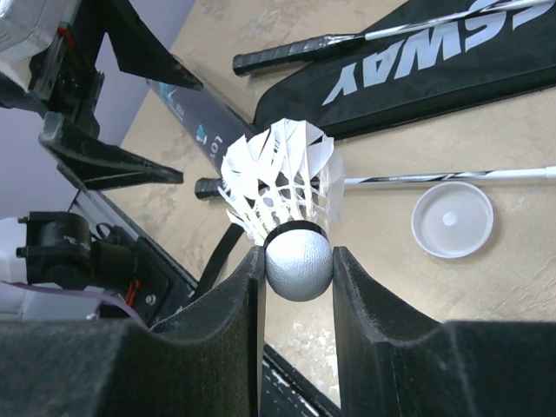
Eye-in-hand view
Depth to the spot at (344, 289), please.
9.8 cm.

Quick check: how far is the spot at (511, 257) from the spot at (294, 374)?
22.2 cm.

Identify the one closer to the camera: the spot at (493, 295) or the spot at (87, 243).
The spot at (493, 295).

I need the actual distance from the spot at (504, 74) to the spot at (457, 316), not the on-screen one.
21.3 cm.

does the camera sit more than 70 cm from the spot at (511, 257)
No.

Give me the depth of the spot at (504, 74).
31.6 cm.

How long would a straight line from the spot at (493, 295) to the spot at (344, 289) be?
23.6 cm.

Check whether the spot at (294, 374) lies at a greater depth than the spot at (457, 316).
Yes.

